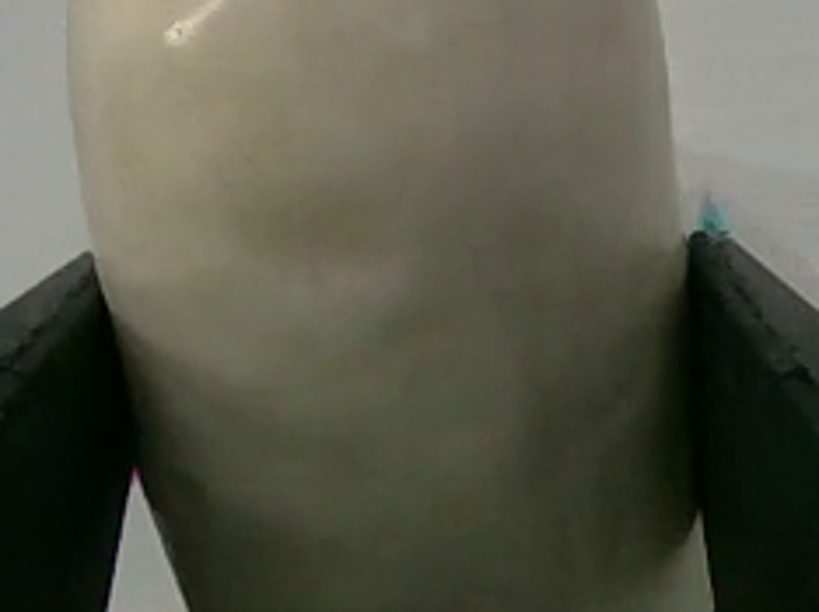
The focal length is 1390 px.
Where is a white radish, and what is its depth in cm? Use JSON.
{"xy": [376, 159], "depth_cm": 10.7}
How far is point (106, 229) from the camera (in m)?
0.119
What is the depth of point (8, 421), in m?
0.098
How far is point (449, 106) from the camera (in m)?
0.107
